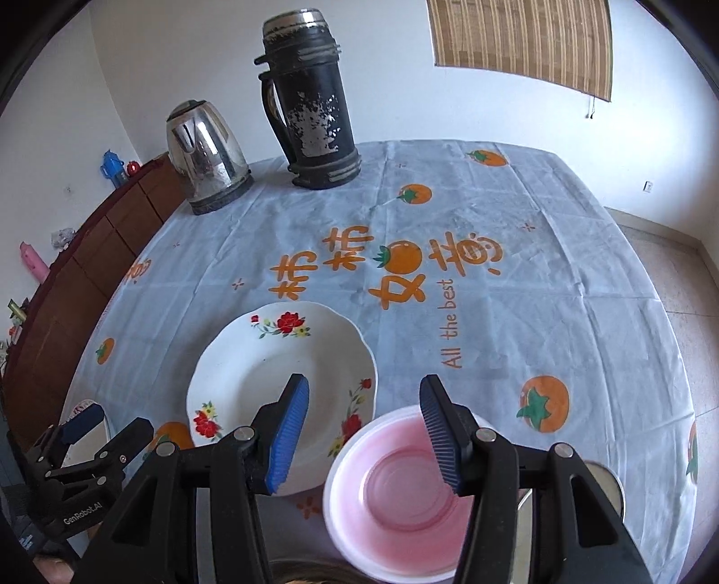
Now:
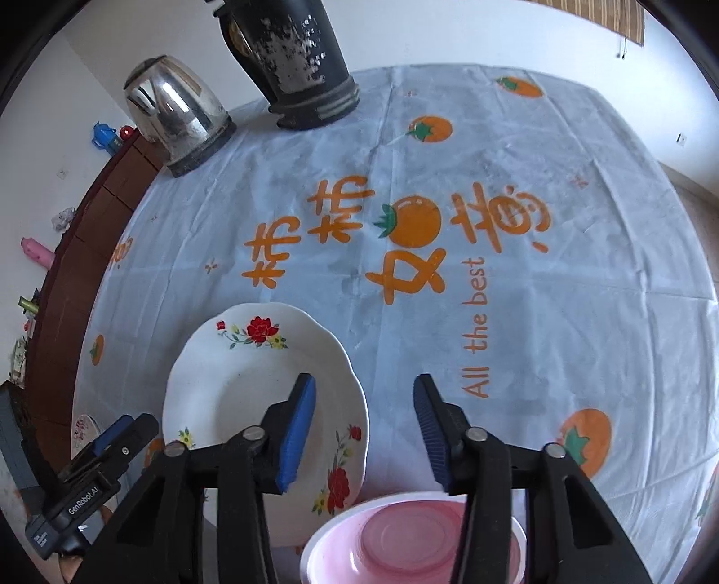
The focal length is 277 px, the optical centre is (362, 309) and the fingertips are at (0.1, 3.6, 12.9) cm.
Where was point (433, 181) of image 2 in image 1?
[417, 230]
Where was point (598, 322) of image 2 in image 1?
[543, 317]
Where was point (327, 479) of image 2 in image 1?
[341, 427]
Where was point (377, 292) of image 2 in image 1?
[376, 302]
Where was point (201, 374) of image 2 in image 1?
[230, 357]
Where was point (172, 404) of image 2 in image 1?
[200, 382]
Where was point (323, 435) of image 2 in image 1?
[337, 395]
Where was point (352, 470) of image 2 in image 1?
[364, 412]
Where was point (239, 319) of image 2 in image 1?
[272, 314]
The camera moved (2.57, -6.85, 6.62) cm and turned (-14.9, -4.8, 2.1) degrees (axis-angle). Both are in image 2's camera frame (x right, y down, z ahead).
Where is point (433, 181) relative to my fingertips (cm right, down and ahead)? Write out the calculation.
Same point in image 1: (417, 230)
Lens distortion: too large to triangulate
Depth ~ 23.3 cm
Right of the camera ~ 6.7 cm
Down from the camera ~ -12.0 cm
From the fingertips = (right, down, depth) - fingertips = (6.7, -12.0, 23.3) - (0.1, 3.6, 12.9) = (6.6, -15.6, 10.4) cm
Would closing now pinch that exact spot? no
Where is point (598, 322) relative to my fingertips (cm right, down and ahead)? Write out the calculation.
Same point in image 1: (543, 317)
Lens distortion: large, but it mostly cancels out here
Without the rotation = (543, 317) rotated by (14.9, 4.8, -2.1) degrees = (583, 234)
Parallax in y = 234 - 322 = -88 px
Pixels from centre = 234 - 309 = -75 px
Depth = (focal length * move down - pixels from centre * move ahead) / parallax = (277 * (-6.85) - (-75) * 6.62) / (-88) = (-1897.45 - (-496.5)) / (-88) = -1400.95 / (-88) = 15.9 cm
Right of the camera ~ 18.7 cm
Down from the camera ~ 1.1 cm
From the fingertips = (right, down, depth) - fingertips = (18.7, 1.1, 15.9) - (0.1, 3.6, 12.9) = (18.6, -2.5, 3.0) cm
Would closing now pinch that exact spot? no
